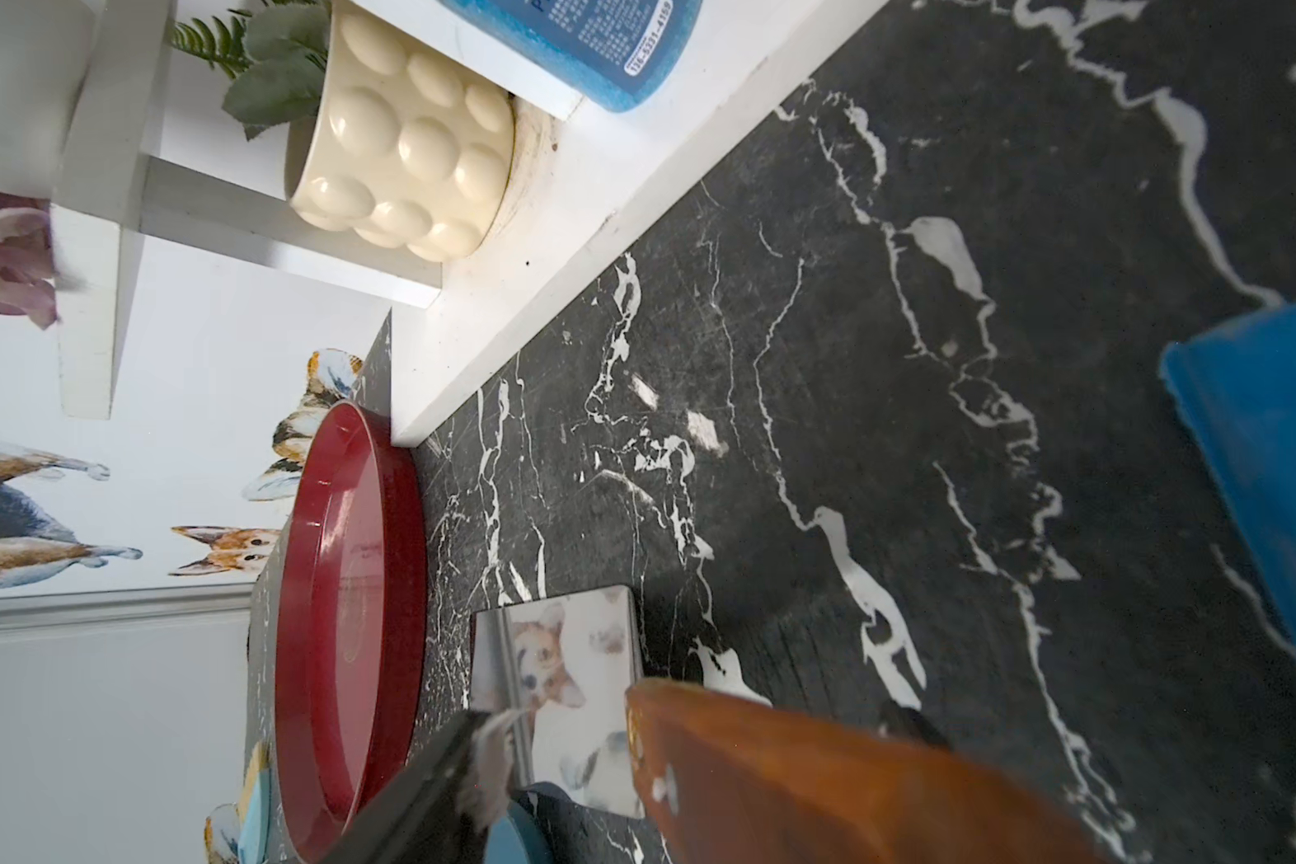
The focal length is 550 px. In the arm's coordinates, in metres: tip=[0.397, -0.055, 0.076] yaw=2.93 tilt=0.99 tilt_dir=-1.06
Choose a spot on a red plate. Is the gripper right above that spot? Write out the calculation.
Red plate: at (350, 614)
Going straight down, the gripper lands at: (867, 678)
Error right in the picture ≈ -0.441 m
Error up in the picture ≈ -0.021 m, after correcting for the viewing angle (in raw pixels, the point is above the landing spot)
Picture right, in the arm's axes = (cos(yaw), sin(yaw)) = (cos(2.93), sin(2.93)) = (-0.978, 0.210)
Picture up, in the arm's axes = (-sin(yaw), cos(yaw)) = (-0.210, -0.978)
Move = error right × picture right + error up × picture up = -0.441 × (-0.978, 0.210) + (-0.021) × (-0.210, -0.978) = (0.436, -0.072) m
New position = tip + move = (0.397, -0.055) + (0.436, -0.072) = (0.833, -0.127) m
Length of the move = √(0.436² + (-0.072)²) = 0.442 m
Lined up (within 0.02 m)? 0.442 ≥ 0.02, so no
